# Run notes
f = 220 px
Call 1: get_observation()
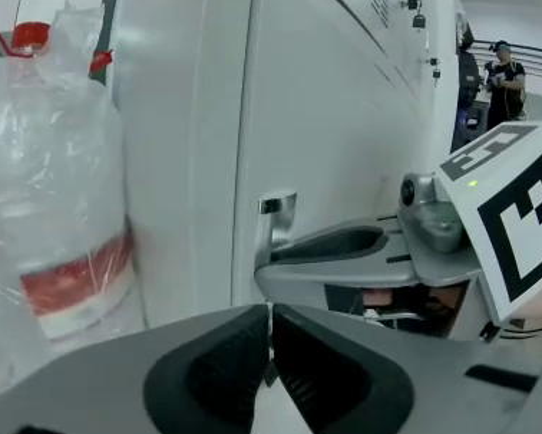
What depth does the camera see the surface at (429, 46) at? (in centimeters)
44.3 cm.
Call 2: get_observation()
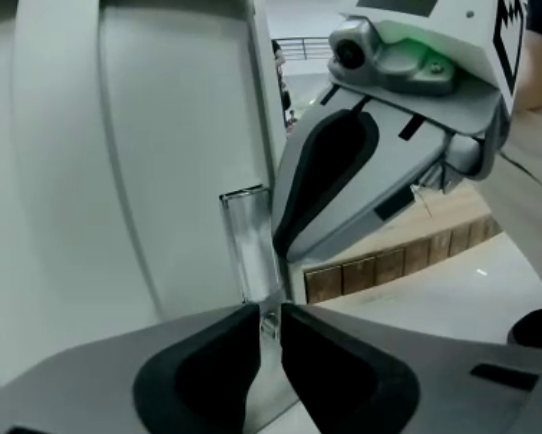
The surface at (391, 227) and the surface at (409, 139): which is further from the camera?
The surface at (391, 227).
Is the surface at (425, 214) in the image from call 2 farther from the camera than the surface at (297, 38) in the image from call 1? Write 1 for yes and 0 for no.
1
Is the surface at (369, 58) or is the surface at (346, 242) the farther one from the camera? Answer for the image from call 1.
The surface at (369, 58).
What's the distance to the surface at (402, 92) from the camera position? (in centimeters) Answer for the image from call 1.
33.1 cm.
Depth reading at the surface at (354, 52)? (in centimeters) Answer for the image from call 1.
18.7 cm.
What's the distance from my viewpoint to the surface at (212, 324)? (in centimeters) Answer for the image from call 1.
8.5 cm.
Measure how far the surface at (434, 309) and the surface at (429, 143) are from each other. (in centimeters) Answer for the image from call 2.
48.5 cm.
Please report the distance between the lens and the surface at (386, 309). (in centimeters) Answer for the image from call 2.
42.2 cm.
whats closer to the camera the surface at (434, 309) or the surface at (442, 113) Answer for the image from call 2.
The surface at (442, 113).
